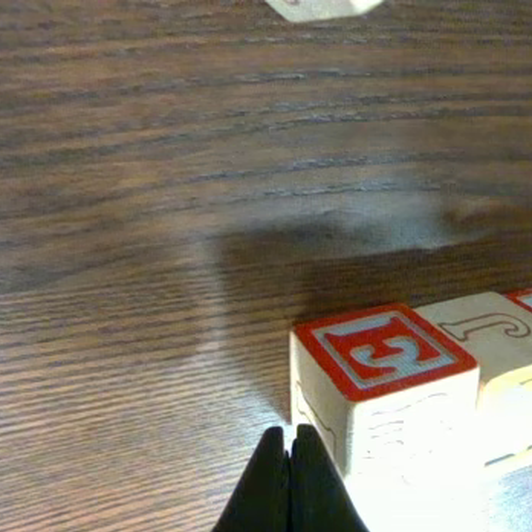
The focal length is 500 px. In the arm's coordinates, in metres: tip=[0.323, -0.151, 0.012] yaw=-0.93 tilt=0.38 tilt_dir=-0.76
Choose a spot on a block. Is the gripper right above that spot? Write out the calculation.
Block: pixel (382, 375)
Where the gripper would land: (254, 385)
Gap right in the picture ≈ 0.018 m
Gap up in the picture ≈ 0.014 m
Picture right, in the arm's axes = (cos(yaw), sin(yaw)) = (cos(-0.93), sin(-0.93)) = (0.598, -0.802)
Picture up, in the arm's axes = (-sin(yaw), cos(yaw)) = (0.802, 0.598)
Move = gap right · picture right + gap up · picture up = 0.018 · (0.598, -0.802) + 0.014 · (0.802, 0.598) = (0.022, -0.006) m
Goal = tip + move = (0.323, -0.151) + (0.022, -0.006) = (0.345, -0.157) m
Distance to move = √(0.022² + (-0.006)²) = 0.023 m
Lined up (within 0.02 m)? 0.023 ≥ 0.02, so no
